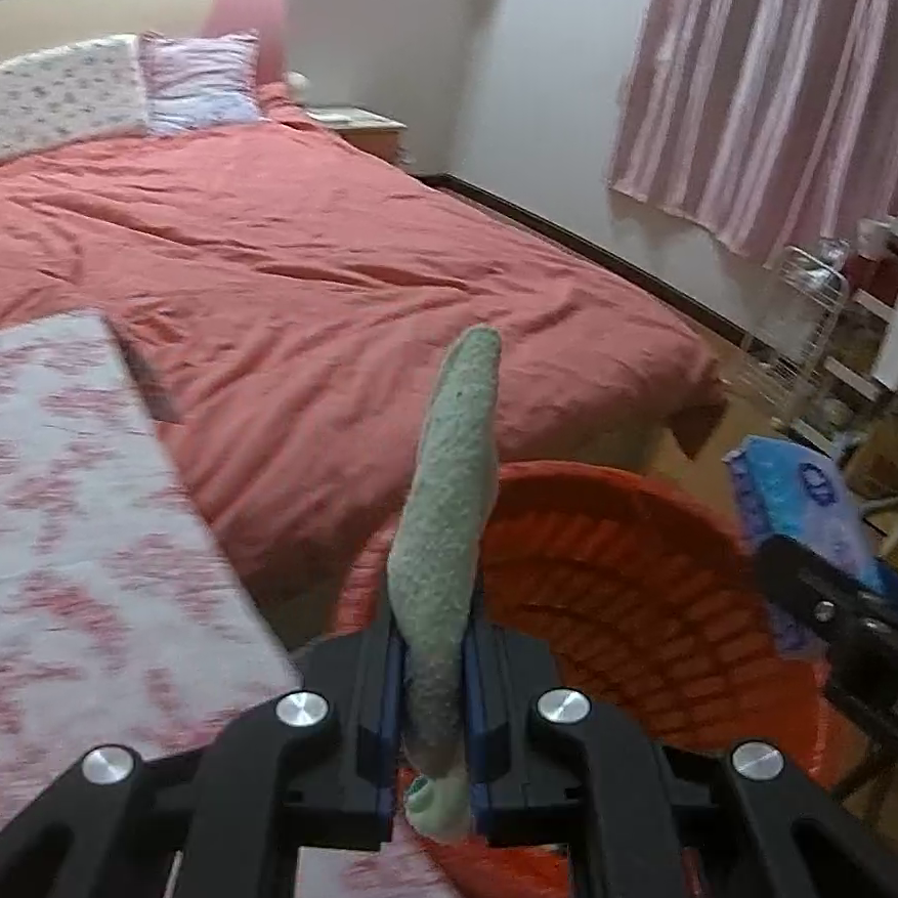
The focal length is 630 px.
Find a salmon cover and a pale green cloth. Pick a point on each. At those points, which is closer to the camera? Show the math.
Salmon cover: at (270, 283), depth ≈ 106.2 cm
Pale green cloth: at (443, 526), depth ≈ 10.5 cm
Comparison: 10.5 < 106.2
Closer: pale green cloth
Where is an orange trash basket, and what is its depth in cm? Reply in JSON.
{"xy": [639, 580], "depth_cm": 41.1}
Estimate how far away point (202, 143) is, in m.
1.693
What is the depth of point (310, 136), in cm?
184.3
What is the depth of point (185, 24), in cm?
175.6
